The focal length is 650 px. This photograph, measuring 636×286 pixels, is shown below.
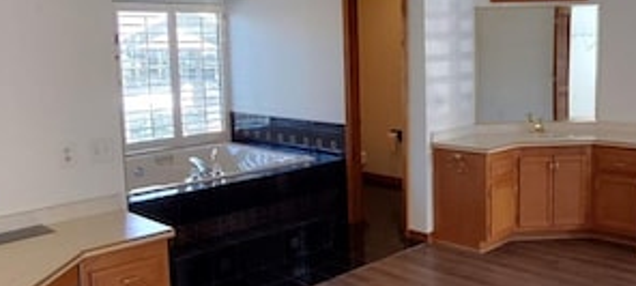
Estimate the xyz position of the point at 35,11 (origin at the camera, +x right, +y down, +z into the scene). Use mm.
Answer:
(-1242, -588, 3036)

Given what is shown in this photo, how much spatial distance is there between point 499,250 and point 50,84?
3.23m

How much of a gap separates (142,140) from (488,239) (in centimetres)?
336

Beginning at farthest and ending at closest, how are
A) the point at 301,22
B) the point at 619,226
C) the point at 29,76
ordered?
1. the point at 301,22
2. the point at 619,226
3. the point at 29,76

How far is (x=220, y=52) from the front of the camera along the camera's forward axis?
6.77 m

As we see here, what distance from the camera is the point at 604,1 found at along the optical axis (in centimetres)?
497

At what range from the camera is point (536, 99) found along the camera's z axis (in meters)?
5.23

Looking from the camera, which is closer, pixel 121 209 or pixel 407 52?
pixel 121 209

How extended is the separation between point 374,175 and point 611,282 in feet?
11.1

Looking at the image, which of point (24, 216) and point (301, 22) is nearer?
point (24, 216)

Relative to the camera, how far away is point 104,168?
334 cm

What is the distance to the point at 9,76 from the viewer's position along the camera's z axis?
299 centimetres

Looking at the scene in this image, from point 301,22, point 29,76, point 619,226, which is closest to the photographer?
point 29,76

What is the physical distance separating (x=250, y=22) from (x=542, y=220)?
3401mm

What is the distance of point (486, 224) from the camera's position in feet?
15.4

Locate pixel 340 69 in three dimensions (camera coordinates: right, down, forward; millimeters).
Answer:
(214, -638, 5643)

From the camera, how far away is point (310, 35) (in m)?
5.88

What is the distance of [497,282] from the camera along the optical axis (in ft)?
13.5

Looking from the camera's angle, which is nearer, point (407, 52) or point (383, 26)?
point (407, 52)

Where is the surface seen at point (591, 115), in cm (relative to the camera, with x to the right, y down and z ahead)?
(227, -23, 515)

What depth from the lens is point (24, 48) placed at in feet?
9.91

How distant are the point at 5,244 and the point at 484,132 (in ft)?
11.8

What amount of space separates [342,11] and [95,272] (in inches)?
133
